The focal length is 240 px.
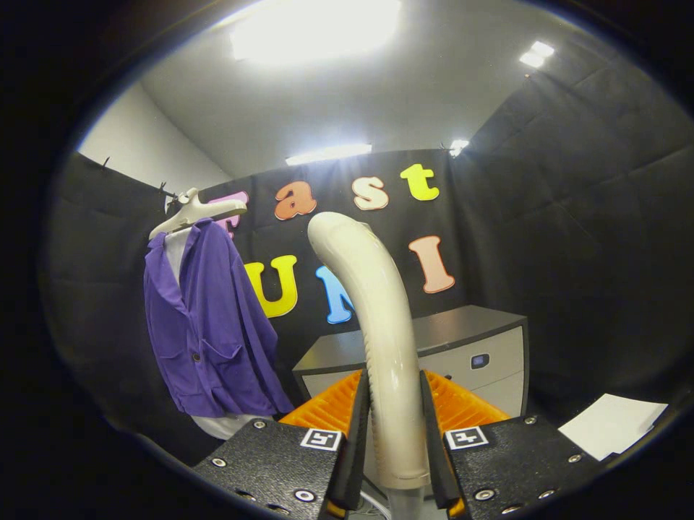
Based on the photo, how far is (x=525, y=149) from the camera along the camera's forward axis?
0.606 metres

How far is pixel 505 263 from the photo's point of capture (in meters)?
0.844

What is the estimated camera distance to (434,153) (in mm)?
1277

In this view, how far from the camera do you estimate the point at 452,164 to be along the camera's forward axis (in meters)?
1.185

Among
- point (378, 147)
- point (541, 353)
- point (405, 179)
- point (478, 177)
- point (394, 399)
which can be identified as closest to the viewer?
point (394, 399)

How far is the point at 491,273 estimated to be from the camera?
0.926m

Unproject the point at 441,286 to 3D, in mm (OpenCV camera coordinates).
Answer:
(436, 141, 1034)

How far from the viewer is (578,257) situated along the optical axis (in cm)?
45.8

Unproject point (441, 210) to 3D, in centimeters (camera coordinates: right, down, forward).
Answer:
(48.6, -30.6, 115.3)

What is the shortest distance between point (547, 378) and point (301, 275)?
117.1 cm

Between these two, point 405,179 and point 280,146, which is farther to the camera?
point 280,146

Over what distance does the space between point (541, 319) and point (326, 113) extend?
2.807 m

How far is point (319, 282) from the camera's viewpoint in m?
1.066

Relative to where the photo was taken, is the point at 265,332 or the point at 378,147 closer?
the point at 265,332

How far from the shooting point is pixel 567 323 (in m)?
0.497

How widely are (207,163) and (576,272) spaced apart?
3.628m

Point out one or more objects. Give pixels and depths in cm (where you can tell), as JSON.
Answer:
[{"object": "cream garment steamer", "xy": [378, 318]}, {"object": "pale hanger", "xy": [194, 211]}, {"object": "purple jacket", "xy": [207, 325], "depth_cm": 47.1}, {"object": "grey cabinet", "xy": [465, 347], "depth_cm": 39.3}]

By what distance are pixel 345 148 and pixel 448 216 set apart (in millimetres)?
2399
